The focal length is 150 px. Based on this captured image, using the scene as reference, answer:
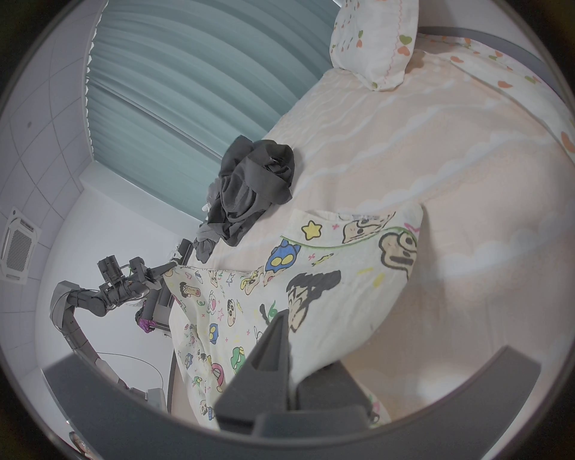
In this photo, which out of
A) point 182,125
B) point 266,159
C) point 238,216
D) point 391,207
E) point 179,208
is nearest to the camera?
point 391,207

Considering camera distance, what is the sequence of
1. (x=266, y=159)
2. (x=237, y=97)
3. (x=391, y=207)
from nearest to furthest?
1. (x=391, y=207)
2. (x=266, y=159)
3. (x=237, y=97)

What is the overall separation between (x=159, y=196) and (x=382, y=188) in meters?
3.082

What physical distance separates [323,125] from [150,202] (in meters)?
3.061

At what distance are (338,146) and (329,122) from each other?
0.107 meters

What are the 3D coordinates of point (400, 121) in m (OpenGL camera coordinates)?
(0.140, 0.135, -0.139)

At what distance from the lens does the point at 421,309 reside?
7.4cm

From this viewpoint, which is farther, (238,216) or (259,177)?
(238,216)

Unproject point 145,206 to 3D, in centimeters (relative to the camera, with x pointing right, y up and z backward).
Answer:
(-243.0, 41.1, -205.0)

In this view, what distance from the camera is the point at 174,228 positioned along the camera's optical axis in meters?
2.355

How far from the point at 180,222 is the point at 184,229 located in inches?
6.00

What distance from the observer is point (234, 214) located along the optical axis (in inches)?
13.13

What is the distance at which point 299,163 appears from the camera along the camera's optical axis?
0.954 feet

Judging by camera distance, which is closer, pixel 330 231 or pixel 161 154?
pixel 330 231

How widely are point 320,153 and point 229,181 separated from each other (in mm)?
183

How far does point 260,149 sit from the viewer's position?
0.864 ft

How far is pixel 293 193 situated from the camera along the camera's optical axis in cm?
26.8

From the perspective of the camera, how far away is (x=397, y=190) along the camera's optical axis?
0.398 feet

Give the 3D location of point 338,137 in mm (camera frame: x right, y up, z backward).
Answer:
(87, 159, -234)

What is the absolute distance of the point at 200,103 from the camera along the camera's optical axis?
3.315 feet

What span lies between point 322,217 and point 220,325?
0.817 feet

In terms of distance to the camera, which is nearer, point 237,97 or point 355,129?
point 355,129

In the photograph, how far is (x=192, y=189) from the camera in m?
1.961
